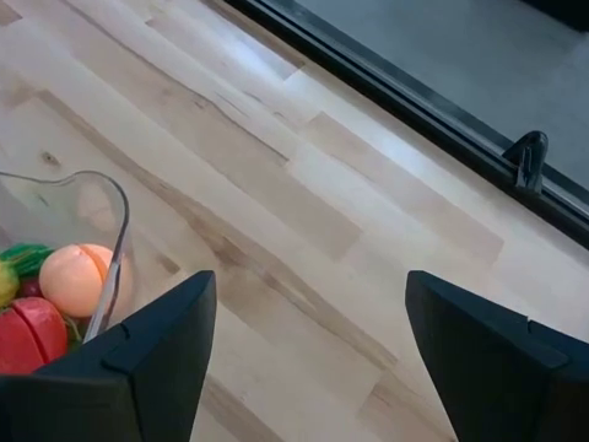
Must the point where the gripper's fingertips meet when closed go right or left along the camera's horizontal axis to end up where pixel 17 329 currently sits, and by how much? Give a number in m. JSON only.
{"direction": "left", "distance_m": 0.165}

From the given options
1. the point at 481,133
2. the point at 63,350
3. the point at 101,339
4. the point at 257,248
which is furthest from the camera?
the point at 481,133

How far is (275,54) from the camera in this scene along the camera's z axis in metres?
0.449

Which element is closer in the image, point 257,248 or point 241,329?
point 241,329

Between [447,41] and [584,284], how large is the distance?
1.913 meters

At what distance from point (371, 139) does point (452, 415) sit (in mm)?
352

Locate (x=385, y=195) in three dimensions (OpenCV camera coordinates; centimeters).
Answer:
(8.7, -2.4, 38.6)

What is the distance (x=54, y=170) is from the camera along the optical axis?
33.7cm

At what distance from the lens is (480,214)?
1.302 feet

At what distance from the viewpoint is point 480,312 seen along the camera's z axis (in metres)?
0.082

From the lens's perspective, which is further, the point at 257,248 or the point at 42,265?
the point at 257,248

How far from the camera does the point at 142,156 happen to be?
35.9cm

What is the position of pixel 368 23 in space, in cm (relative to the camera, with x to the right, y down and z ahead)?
(35.8, -95.4, 193.7)

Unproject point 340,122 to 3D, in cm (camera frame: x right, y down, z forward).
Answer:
(4.8, -10.3, 41.9)

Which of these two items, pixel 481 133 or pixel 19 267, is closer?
pixel 19 267

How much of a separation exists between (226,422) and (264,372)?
0.042 m

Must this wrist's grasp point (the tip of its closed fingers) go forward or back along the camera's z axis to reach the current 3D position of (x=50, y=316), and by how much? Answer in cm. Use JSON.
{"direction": "forward", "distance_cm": 12.5}

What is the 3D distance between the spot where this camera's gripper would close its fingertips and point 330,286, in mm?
228

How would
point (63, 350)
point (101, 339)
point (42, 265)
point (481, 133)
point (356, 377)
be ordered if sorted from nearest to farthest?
point (101, 339) → point (63, 350) → point (42, 265) → point (356, 377) → point (481, 133)

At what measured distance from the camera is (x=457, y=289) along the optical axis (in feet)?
0.314

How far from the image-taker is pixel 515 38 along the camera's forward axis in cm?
207.7

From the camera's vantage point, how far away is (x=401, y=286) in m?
0.345

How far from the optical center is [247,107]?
1.333 ft

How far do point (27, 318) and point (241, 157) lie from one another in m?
0.217

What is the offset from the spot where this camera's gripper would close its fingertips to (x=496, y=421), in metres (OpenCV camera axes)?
(0.030, 0.019, -0.034)

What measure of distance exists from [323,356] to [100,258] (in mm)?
176

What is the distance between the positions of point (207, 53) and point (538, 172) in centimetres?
36.0
